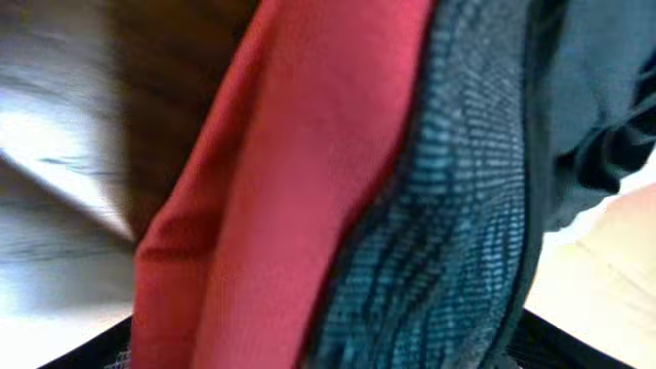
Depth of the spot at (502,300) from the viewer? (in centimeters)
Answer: 7.3
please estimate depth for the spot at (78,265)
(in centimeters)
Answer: 7.0
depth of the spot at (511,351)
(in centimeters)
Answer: 7.0
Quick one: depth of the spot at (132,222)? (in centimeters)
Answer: 7.0
